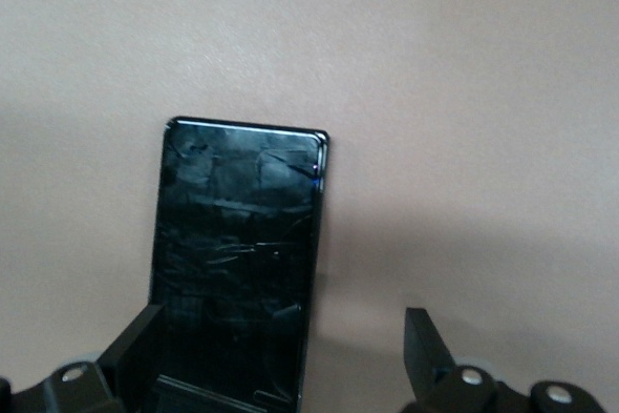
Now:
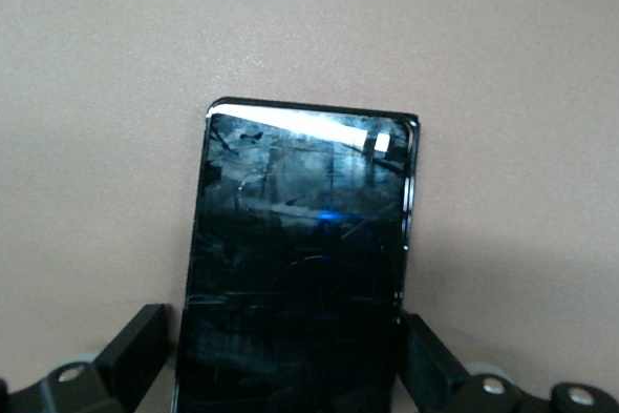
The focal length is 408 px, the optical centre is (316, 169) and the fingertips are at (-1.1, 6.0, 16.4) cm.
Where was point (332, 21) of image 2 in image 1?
[262, 49]
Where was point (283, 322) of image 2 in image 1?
[223, 290]
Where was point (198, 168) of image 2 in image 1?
[159, 171]
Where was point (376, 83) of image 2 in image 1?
[295, 102]
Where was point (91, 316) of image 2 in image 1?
[79, 287]
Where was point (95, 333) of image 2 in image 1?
[83, 300]
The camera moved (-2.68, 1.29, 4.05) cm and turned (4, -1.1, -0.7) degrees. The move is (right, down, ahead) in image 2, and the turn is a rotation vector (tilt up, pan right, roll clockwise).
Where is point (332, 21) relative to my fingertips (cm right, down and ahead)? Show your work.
In image 1: (262, 49)
Lens distortion: small
With the camera's turn undone = (262, 49) rotated by (-4, 1.1, 0.7) degrees = (272, 79)
Disparity in x = 272 − 332 = -60 px
Pixels from centre = 272 − 316 = -44 px
Depth = (focal length × move right − pixels from centre × move ahead) ÷ disparity = (408 × (-2.68) − (-44) × 4.05) ÷ (-60) = (-1093.44 − (-178.2)) ÷ (-60) = -915.24 ÷ (-60) = 15.3 cm
Right of the camera = (x − centre x) × depth ÷ focal length = (332 − 316) × 15.3 ÷ 408 = 0.6 cm
Down from the camera = (y − centre y) × depth ÷ focal length = (21 − 169) × 15.3 ÷ 408 = -5.5 cm
From the fingertips = (right, down, depth) − fingertips = (0.6, -5.5, 15.3) − (-1.1, 6.0, 16.4) = (1.7, -11.5, -1.1) cm
Between the fingers? no
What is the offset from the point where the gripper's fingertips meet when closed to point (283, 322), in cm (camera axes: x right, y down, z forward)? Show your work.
In image 1: (223, 290)
Lens distortion: small
With the camera's turn undone = (223, 290) rotated by (-4, 1.1, 0.7) degrees = (227, 320)
Disparity in x = 227 − 283 = -56 px
Pixels from centre = 227 − 316 = -89 px
Depth = (focal length × move right − pixels from centre × move ahead) ÷ disparity = (408 × (-2.68) − (-89) × 4.05) ÷ (-56) = (-1093.44 − (-360.45)) ÷ (-56) = -732.99 ÷ (-56) = 13.1 cm
Right of the camera = (x − centre x) × depth ÷ focal length = (283 − 316) × 13.1 ÷ 408 = -1.1 cm
Down from the camera = (y − centre y) × depth ÷ focal length = (322 − 169) × 13.1 ÷ 408 = 4.9 cm
From the fingertips = (right, down, depth) − fingertips = (-1.1, 4.9, 13.1) − (-1.1, 6.0, 16.4) = (0.0, -1.1, -3.3) cm
Between the fingers? maybe
